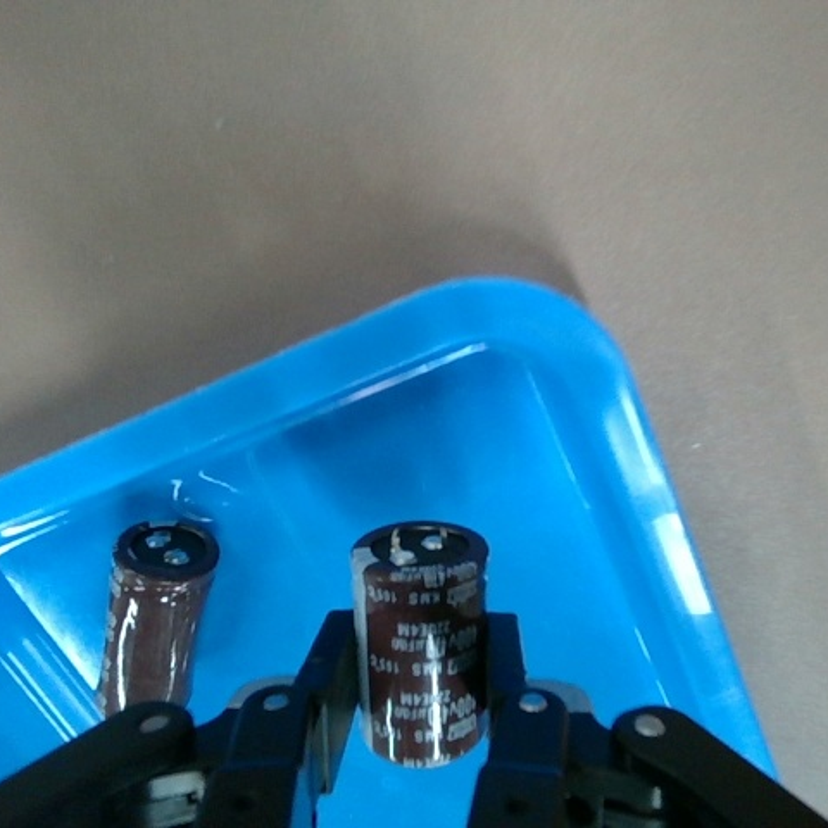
What gripper opening do I need for the electrolytic capacitor seen at (x=420, y=639)? Report lengths in cm.
2.7 centimeters
